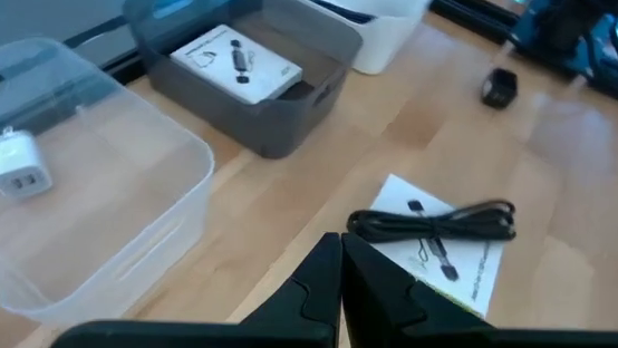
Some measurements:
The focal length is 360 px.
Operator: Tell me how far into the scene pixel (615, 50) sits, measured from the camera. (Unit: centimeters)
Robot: 56.6
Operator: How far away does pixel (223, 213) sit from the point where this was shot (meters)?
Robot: 0.302
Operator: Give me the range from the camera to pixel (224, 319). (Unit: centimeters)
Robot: 25.0
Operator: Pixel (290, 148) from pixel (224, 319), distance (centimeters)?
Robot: 16.4
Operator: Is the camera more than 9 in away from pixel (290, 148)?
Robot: Yes
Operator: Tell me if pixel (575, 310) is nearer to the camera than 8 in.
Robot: No
